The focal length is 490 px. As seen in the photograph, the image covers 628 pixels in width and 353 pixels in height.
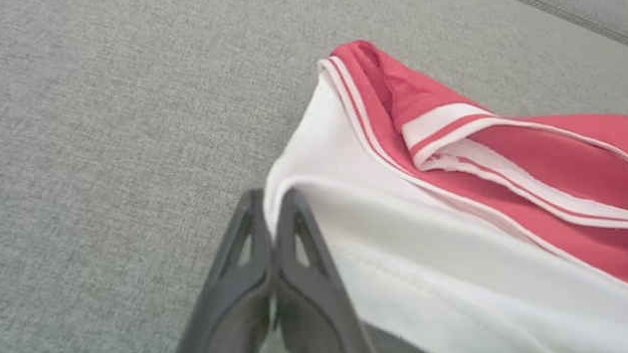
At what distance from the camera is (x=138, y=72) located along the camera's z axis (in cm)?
19.2

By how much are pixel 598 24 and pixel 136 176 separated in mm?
614

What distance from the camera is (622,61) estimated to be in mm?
388

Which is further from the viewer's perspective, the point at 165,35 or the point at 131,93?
the point at 165,35

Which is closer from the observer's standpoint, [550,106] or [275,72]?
[275,72]

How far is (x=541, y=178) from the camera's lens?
0.197m

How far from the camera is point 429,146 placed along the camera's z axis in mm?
177

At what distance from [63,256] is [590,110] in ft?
0.974

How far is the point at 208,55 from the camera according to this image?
213 mm

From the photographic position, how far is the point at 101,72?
18.5cm

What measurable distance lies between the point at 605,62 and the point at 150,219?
14.19 inches

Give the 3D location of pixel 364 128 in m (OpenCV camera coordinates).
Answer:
(0.017, -0.017, 0.173)

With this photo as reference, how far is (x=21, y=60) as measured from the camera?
176mm

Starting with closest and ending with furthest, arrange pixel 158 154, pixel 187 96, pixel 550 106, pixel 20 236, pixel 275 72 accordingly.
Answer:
pixel 20 236 → pixel 158 154 → pixel 187 96 → pixel 275 72 → pixel 550 106

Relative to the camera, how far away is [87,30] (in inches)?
7.84

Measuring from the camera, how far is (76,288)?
131 mm

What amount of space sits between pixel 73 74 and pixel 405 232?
13.7cm

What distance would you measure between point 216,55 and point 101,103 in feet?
0.197

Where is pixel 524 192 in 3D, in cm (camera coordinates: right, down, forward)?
(7.7, 0.6, 18.5)

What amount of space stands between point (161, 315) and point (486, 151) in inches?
5.22

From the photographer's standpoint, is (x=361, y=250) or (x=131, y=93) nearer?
(x=361, y=250)

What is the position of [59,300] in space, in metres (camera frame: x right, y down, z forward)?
(-0.070, 0.034, 0.127)

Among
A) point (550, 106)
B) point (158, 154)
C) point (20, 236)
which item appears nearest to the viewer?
point (20, 236)
